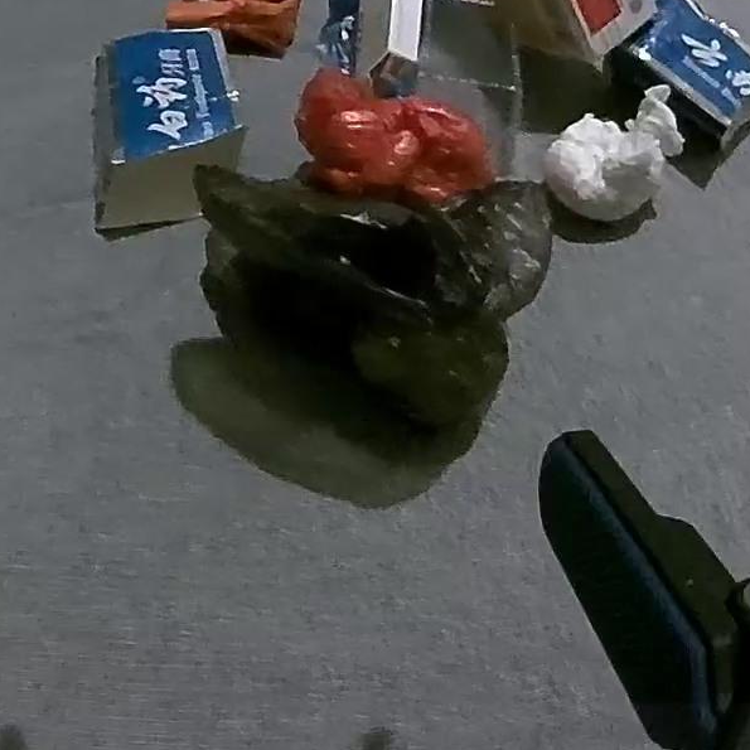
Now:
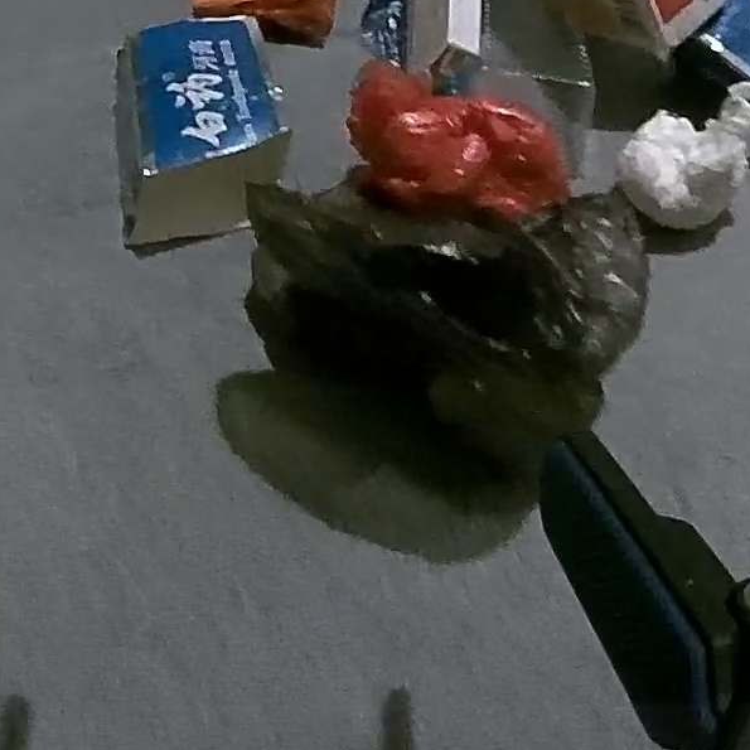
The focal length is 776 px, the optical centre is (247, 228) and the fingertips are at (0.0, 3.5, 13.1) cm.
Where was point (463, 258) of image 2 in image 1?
[373, 224]
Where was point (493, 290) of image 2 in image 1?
[402, 256]
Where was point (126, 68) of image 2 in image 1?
[103, 74]
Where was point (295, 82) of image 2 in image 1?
[256, 88]
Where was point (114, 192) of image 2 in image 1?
[89, 184]
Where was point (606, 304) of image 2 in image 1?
[508, 272]
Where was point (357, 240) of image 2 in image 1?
[293, 218]
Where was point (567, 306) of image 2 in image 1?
[470, 272]
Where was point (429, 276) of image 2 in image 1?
[353, 247]
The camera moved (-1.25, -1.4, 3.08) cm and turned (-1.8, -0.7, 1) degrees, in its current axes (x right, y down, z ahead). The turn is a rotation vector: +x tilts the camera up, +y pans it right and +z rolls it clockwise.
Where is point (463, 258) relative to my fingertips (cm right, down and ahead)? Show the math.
In image 1: (373, 224)
Lens distortion: small
Without the rotation = (373, 224) rotated by (1.8, 0.7, -1) degrees = (383, 197)
Parallax in x = 383 - 463 = -80 px
Pixels from centre = 383 - 247 = 136 px
Depth = (focal length · move right - pixels from centre · move ahead) / parallax = (776 · (-1.25) - 136 · 3.08) / (-80) = (-970 - 418.88) / (-80) = -1388.88 / (-80) = 17.4 cm
Right of the camera ≈ 5.0 cm
Down from the camera ≈ 0.7 cm
From the fingertips = (right, down, depth) - fingertips = (5.0, 0.7, 17.4) - (0.0, 3.5, 13.1) = (5.0, -2.8, 4.3) cm
Is that point where the fingertips would close? no
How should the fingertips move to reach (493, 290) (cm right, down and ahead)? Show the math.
In image 1: (402, 256)
Lens distortion: small
Without the rotation = (402, 256) rotated by (1.8, 0.7, -1) degrees = (412, 229)
Parallax in x = 412 - 493 = -81 px
Pixels from centre = 412 - 247 = 165 px
Depth = (focal length · move right - pixels from centre · move ahead) / parallax = (776 · (-1.25) - 165 · 3.08) / (-81) = (-970 - 508.2) / (-81) = -1478.2 / (-81) = 18.2 cm
Right of the camera ≈ 6.0 cm
Down from the camera ≈ 1.5 cm
From the fingertips = (right, down, depth) - fingertips = (6.0, 1.5, 18.2) - (0.0, 3.5, 13.1) = (6.0, -2.0, 5.1) cm
Is that point where the fingertips would close? no
